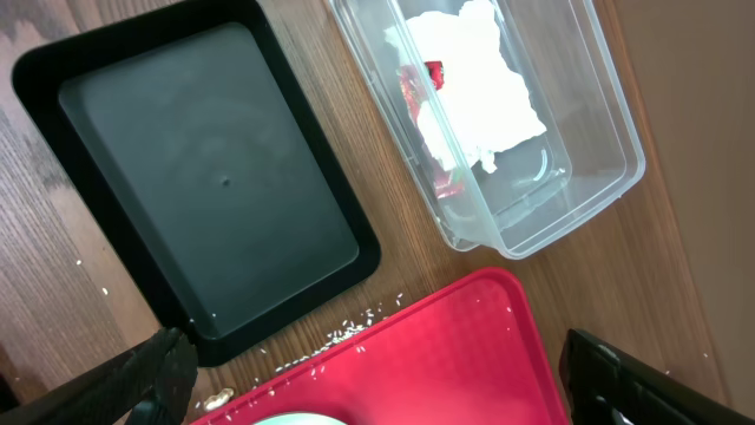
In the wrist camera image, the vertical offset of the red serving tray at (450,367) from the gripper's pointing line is 26.3 centimetres down.
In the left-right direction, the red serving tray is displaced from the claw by 7.9 centimetres right.
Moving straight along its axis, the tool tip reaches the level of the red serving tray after 23.0 centimetres.
